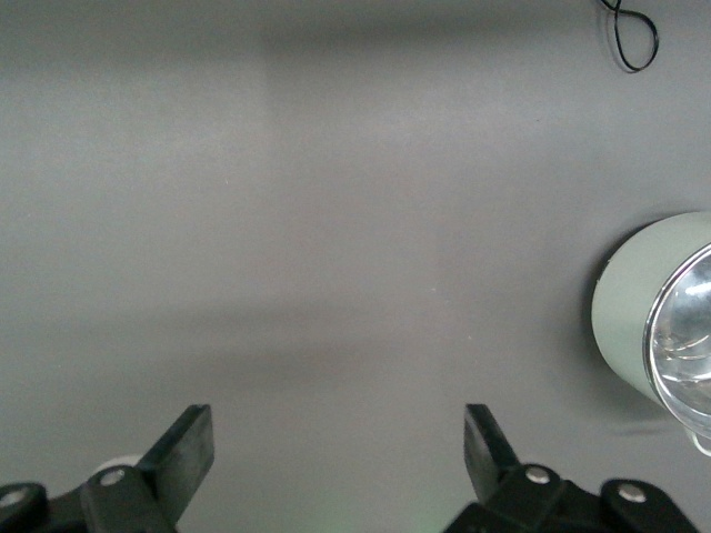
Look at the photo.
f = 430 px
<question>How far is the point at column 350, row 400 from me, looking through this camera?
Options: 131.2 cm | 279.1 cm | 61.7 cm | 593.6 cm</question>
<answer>61.7 cm</answer>
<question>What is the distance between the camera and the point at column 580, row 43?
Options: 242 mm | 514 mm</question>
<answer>514 mm</answer>
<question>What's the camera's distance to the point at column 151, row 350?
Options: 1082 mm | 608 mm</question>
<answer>608 mm</answer>
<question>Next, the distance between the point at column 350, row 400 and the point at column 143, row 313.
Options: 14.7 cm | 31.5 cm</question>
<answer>31.5 cm</answer>
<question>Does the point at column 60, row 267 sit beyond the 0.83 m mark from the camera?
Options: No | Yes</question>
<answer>No</answer>
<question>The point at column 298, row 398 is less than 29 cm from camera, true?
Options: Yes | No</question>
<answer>No</answer>
